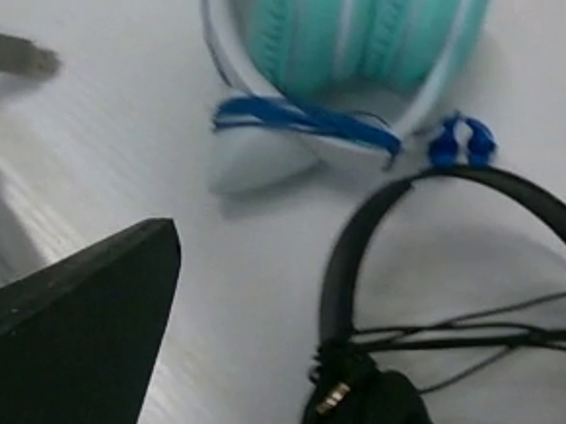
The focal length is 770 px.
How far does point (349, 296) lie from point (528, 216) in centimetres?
12.3

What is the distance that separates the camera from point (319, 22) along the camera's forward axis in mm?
335

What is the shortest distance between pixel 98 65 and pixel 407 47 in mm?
157

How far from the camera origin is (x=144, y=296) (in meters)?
0.14

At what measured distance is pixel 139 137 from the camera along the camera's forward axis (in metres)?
0.39

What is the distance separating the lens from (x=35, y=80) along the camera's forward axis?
1.286ft

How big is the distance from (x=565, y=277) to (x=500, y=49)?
0.439ft

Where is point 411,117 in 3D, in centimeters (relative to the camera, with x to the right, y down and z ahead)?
(5.9, -4.3, 34.7)

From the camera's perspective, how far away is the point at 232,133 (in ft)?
1.15

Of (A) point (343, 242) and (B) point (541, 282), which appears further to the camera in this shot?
(B) point (541, 282)

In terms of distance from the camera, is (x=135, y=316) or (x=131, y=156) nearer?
(x=135, y=316)

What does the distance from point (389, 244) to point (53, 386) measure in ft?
0.91

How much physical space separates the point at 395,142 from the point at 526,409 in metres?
0.14

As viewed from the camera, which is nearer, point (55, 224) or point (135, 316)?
point (135, 316)

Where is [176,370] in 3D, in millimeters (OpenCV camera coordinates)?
(-45, 68, 351)

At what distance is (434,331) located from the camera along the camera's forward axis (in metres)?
0.36

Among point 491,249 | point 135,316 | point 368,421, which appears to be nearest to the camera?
point 135,316

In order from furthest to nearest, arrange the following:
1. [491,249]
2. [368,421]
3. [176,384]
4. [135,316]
1. [491,249]
2. [176,384]
3. [368,421]
4. [135,316]

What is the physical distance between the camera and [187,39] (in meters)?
0.40

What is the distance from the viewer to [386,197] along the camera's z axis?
0.32 metres

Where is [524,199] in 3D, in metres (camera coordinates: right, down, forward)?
(0.109, -0.005, 0.337)

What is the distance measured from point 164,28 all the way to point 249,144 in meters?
0.10

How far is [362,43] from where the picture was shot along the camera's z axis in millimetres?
348
